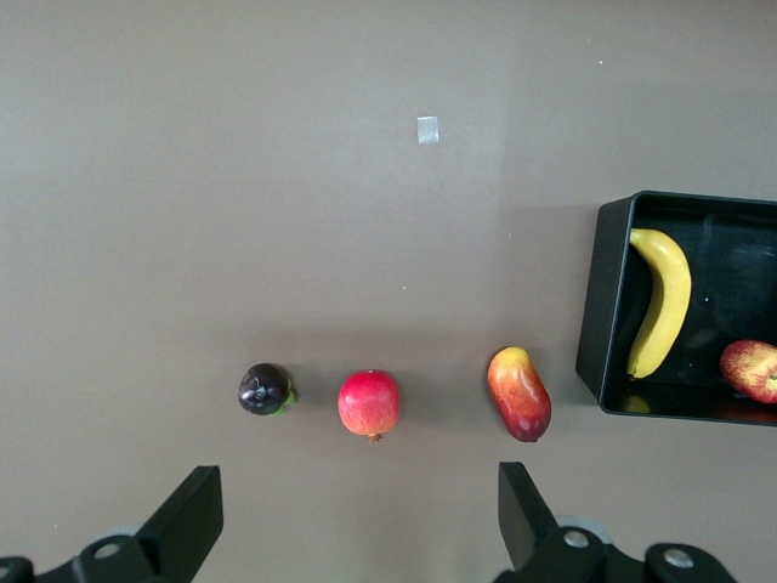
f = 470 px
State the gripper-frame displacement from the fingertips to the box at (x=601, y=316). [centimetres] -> right 24.5 cm / up 0.8 cm / forward 36.6 cm
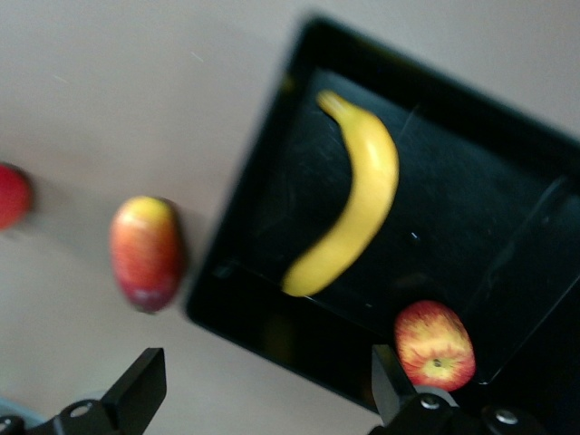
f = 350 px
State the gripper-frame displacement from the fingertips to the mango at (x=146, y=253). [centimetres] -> left 12.8 cm / up 1.7 cm / forward 16.9 cm
